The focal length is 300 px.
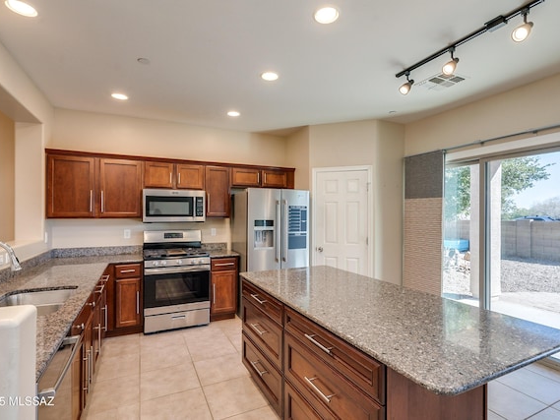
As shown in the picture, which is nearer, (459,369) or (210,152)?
(459,369)

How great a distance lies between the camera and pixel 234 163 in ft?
14.7

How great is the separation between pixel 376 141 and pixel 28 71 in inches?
153

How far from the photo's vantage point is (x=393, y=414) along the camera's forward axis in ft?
3.86

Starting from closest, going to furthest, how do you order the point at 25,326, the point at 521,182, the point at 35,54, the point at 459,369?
the point at 25,326
the point at 459,369
the point at 35,54
the point at 521,182

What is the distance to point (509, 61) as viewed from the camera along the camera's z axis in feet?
8.29

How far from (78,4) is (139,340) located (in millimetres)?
3182

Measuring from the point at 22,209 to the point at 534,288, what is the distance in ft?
17.7

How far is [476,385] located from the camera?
1.00 meters

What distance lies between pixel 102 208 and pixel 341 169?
3.12 m

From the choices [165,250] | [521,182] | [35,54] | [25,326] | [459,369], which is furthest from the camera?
[165,250]

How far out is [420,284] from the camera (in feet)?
13.4

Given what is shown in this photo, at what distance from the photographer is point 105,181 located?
12.1 feet

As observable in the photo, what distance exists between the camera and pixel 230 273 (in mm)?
4069

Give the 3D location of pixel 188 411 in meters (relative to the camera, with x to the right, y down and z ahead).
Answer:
(-0.67, 1.49, 2.22)

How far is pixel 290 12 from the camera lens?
1.93 metres

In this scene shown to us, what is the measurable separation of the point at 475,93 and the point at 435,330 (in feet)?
9.69

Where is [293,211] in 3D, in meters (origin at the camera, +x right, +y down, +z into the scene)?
(0.19, 0.03, 4.19)

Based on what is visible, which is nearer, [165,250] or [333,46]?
[333,46]

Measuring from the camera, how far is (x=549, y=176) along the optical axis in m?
2.91

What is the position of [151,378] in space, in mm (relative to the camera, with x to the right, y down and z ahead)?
(-1136, 1485, 2664)

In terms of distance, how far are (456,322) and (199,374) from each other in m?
2.22

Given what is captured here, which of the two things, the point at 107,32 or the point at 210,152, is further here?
the point at 210,152
